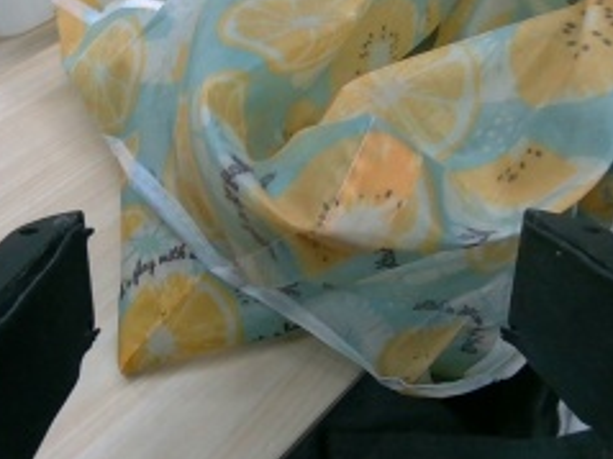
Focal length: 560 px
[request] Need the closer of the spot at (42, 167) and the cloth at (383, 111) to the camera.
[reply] the cloth at (383, 111)
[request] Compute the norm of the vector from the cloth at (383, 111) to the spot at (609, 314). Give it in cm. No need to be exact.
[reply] around 10 cm
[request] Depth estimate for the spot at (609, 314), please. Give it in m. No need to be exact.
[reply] around 0.08 m
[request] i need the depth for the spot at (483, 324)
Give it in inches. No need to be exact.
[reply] around 7 in
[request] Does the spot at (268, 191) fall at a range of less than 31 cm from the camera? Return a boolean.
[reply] true
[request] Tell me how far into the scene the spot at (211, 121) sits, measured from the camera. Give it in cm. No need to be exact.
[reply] around 16 cm
